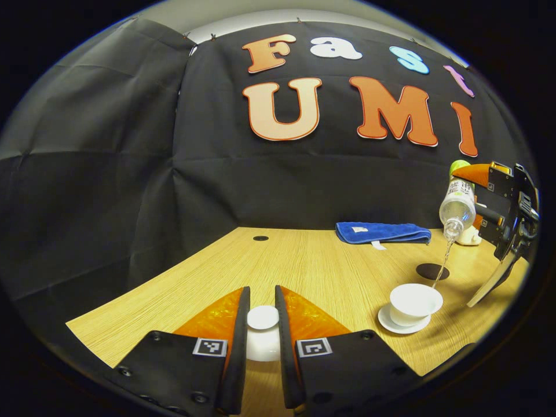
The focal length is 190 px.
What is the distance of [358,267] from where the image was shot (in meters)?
0.418

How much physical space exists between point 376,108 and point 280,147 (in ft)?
1.445

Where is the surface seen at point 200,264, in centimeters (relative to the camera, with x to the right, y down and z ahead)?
(-19.2, 15.8, 41.2)

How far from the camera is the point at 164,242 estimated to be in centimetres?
60.5

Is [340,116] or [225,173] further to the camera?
[225,173]

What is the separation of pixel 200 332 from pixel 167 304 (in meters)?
0.236

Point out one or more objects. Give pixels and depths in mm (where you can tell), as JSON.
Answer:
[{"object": "blue towel", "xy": [383, 232], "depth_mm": 596}, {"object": "wooden table", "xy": [306, 266], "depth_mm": 440}, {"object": "teacup", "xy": [415, 301]}]

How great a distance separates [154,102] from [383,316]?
0.930 m

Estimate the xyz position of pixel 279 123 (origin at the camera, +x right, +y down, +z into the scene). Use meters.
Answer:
(0.012, -0.379, 0.662)

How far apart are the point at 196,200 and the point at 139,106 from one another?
1.639 feet

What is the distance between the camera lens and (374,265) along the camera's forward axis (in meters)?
0.420

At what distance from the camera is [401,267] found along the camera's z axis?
38.1cm

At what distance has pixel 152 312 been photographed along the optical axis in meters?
0.197

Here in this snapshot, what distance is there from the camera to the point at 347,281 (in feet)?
1.163

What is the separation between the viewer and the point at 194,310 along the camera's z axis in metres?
0.229

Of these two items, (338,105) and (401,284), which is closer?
(401,284)

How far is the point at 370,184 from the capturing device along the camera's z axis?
65.1 cm

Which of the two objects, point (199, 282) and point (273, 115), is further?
point (273, 115)
